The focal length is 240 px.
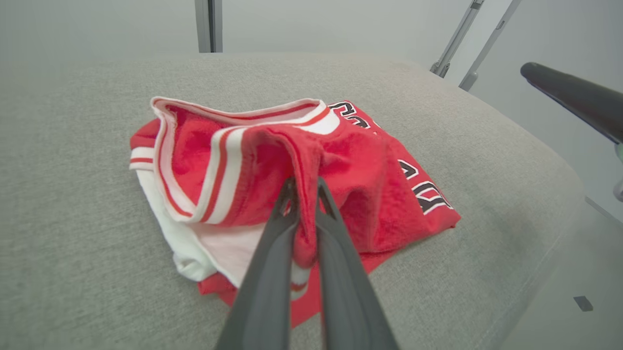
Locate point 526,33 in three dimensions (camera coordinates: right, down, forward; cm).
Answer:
(80.4, -53.1, 83.8)

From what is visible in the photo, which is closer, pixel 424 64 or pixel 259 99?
pixel 259 99

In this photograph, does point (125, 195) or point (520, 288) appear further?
point (520, 288)

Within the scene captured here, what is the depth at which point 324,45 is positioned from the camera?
30.35 inches

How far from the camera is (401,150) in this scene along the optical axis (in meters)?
0.230

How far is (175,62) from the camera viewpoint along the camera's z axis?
31.2 cm

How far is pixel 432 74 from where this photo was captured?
21.03 inches

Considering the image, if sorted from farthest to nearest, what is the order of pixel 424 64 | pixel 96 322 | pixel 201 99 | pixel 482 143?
pixel 424 64 > pixel 482 143 > pixel 201 99 > pixel 96 322

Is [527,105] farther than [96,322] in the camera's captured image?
Yes

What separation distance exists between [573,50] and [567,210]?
0.854 m

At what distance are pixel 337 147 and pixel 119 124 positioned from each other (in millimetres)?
200

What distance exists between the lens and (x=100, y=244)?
5.63 inches

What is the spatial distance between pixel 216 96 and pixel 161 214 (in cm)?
17.0

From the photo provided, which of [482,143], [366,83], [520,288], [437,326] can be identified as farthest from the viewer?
[366,83]

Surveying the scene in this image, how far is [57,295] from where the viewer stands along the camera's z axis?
0.122 metres

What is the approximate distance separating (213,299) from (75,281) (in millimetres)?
77

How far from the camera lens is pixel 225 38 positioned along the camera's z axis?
2.040 ft

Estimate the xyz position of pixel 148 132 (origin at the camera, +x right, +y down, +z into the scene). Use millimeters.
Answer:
(-116, -30, 167)

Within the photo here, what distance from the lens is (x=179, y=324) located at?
13.0 centimetres

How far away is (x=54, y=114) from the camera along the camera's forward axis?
0.201 meters

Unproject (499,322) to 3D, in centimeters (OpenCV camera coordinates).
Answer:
(13.8, 10.9, 17.2)

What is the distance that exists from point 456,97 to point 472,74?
782 mm

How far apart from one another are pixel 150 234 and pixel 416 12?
1.042 meters
